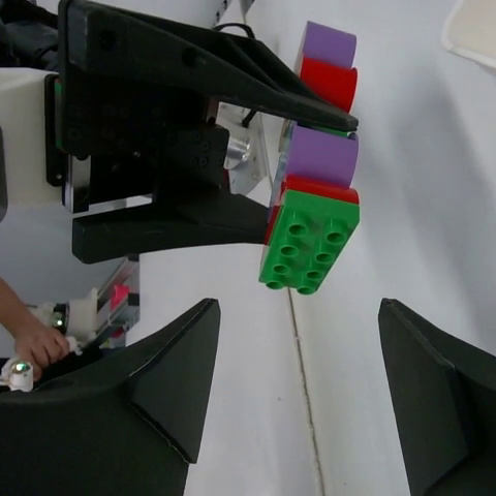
Give the along-axis distance from the fingertip plane to the green brick at 314,226. Use m. Just the number.
0.04
